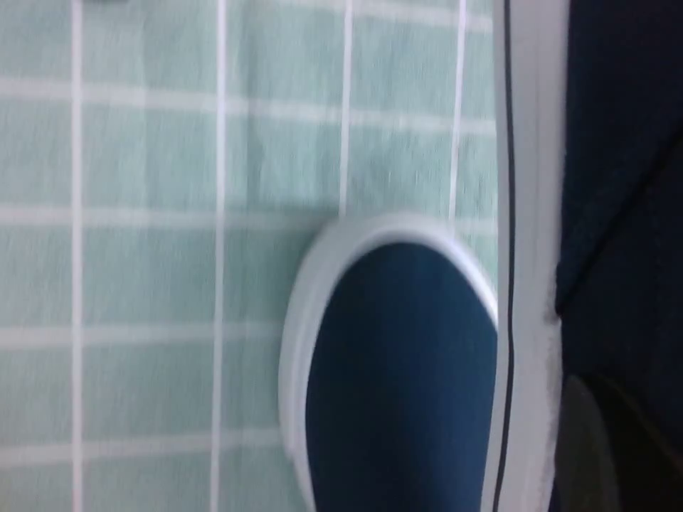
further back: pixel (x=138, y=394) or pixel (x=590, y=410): pixel (x=138, y=394)
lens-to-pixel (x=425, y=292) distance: 8.9 inches
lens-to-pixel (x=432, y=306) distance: 8.9 inches
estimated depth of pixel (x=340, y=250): 8.8 inches
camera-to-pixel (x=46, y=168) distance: 8.8 inches
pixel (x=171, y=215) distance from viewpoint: 9.3 inches
